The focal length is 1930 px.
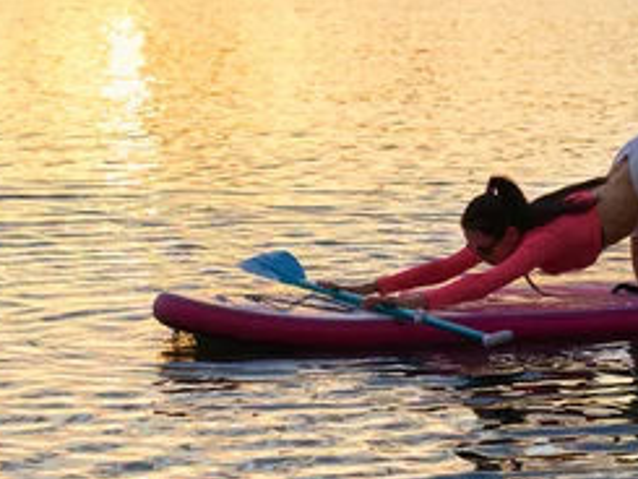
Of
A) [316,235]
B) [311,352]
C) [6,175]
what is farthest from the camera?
[6,175]

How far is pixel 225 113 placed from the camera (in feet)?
81.3

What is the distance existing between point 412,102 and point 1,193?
9243mm

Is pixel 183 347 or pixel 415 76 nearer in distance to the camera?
pixel 183 347

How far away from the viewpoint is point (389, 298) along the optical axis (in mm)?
11776

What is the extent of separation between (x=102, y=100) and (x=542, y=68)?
8.29 m

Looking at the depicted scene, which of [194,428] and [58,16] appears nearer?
[194,428]

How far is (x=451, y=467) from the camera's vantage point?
31.4 ft

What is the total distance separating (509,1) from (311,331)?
39504 mm

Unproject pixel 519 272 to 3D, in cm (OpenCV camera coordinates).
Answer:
(120, 20, 1147)

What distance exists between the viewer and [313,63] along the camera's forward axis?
1240 inches

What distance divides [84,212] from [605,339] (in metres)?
6.06

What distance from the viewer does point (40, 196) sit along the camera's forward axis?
57.5 ft

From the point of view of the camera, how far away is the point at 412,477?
9378 millimetres

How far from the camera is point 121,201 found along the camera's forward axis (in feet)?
57.3

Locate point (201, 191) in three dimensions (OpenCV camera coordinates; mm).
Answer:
(-1096, -454, 18152)

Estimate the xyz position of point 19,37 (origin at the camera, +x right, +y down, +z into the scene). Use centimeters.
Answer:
(-565, -382, 3664)

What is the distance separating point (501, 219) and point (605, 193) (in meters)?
0.93

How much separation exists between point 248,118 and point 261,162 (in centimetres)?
410

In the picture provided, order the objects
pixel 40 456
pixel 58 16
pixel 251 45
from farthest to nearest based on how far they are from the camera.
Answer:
pixel 58 16 → pixel 251 45 → pixel 40 456

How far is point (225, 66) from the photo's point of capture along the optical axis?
31.4m

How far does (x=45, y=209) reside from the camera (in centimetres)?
1681

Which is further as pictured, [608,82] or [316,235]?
[608,82]
